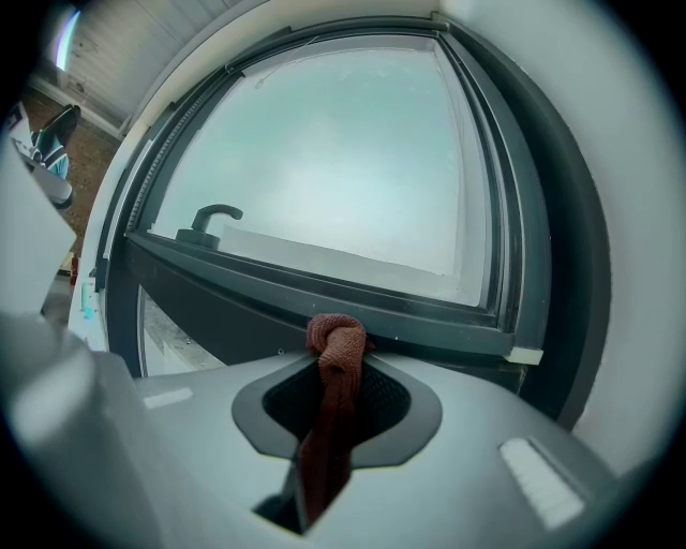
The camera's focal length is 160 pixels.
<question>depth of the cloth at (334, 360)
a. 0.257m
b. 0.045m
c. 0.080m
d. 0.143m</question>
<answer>c.</answer>
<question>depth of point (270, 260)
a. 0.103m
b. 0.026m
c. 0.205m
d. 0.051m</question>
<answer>c.</answer>
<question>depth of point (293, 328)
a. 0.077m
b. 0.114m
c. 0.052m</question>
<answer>b.</answer>
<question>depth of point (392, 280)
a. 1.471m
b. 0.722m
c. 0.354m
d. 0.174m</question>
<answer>d.</answer>
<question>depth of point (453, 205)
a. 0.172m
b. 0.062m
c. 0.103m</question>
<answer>a.</answer>
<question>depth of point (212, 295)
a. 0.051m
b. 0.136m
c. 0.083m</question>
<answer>b.</answer>
